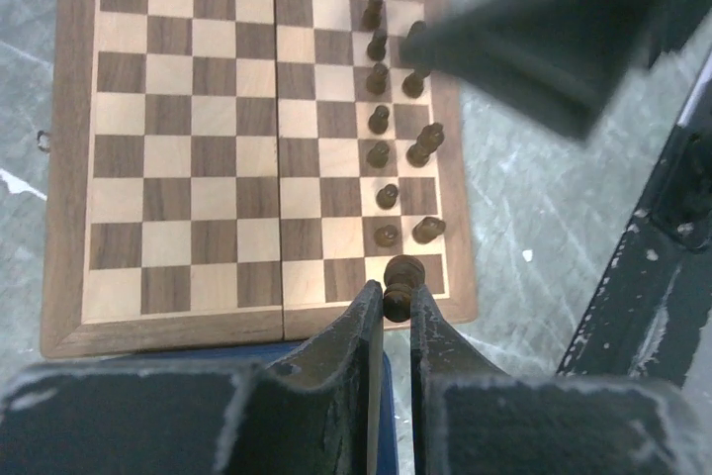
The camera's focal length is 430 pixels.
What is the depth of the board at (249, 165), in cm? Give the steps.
Real size ≈ 28.7 cm
Edges: (49, 180), (461, 151)
Apparent size = √((461 - 49)² + (180 - 151)²) = 413 px
Distance = focal length · real size / apparent size = 430 · 28.7 / 413 = 29.9 cm
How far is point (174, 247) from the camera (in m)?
0.285
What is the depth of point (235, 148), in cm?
30.6
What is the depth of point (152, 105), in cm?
29.7
